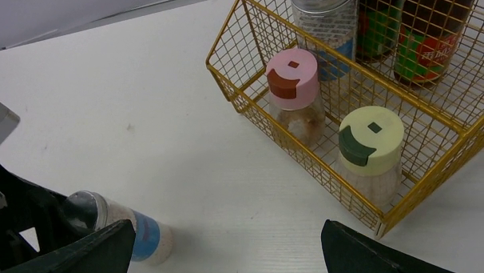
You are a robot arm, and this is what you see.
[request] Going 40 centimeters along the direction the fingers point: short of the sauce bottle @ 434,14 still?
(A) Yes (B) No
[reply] (B) No
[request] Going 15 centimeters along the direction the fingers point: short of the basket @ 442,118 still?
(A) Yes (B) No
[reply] (B) No
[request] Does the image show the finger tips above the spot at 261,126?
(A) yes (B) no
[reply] (B) no
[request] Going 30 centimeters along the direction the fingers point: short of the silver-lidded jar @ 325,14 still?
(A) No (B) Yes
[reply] (A) No
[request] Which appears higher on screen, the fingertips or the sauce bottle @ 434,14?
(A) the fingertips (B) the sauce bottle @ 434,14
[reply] (B) the sauce bottle @ 434,14
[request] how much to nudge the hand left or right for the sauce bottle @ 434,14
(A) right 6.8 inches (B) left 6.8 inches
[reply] (A) right 6.8 inches
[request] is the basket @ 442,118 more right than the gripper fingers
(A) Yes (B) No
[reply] (A) Yes
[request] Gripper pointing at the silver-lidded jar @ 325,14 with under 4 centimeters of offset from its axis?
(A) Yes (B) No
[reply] (B) No
